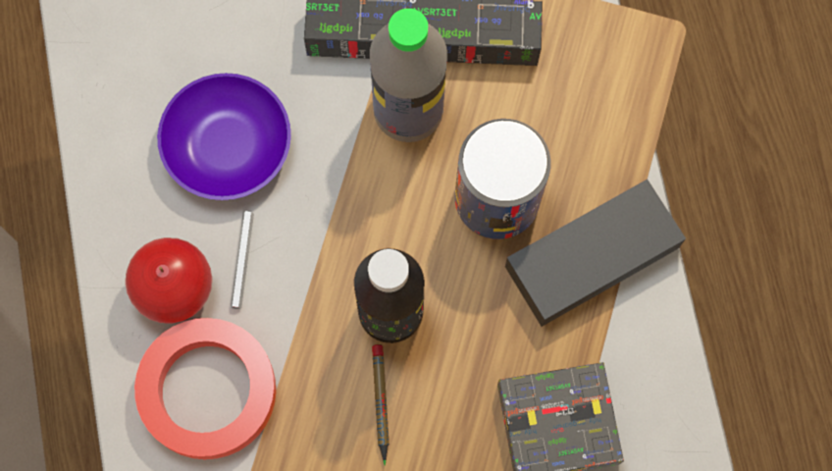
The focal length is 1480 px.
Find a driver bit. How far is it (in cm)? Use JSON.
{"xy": [241, 260], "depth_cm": 125.9}
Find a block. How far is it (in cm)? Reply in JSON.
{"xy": [594, 252], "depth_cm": 123.6}
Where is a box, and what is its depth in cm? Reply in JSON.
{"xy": [454, 20], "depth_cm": 128.1}
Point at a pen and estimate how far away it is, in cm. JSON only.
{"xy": [381, 400], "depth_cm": 122.6}
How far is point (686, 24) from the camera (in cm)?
233.6
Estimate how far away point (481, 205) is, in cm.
118.4
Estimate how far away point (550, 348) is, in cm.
124.8
